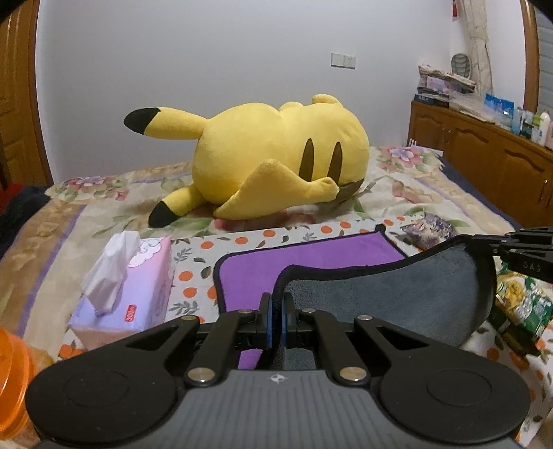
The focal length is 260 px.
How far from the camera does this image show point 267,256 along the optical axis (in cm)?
37.8

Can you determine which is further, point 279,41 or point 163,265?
point 279,41

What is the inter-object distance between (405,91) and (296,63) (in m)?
0.83

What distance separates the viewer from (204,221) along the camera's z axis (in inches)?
19.33

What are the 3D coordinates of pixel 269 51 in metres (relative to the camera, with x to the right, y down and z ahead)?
(-0.057, -1.071, 1.189)

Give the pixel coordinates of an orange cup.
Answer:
(13, 376)

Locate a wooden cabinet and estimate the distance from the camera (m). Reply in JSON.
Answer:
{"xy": [484, 162], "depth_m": 1.039}

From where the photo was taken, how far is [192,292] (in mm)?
315

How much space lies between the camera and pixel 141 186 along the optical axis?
0.64m

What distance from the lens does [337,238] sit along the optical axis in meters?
0.42

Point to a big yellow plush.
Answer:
(276, 159)

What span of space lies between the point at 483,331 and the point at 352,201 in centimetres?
41.4

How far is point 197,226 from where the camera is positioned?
0.47m

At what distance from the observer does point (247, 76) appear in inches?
49.27

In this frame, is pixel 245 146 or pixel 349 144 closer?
pixel 245 146

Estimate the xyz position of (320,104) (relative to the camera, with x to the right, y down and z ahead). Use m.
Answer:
(0.092, -0.296, 0.508)

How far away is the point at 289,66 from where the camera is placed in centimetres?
126.6

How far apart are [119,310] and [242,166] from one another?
0.32 m

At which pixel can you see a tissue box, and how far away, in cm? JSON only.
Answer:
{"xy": [131, 290], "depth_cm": 23.0}

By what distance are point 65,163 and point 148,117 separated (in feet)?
4.63

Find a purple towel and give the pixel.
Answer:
[304,266]

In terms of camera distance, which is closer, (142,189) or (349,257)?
(349,257)
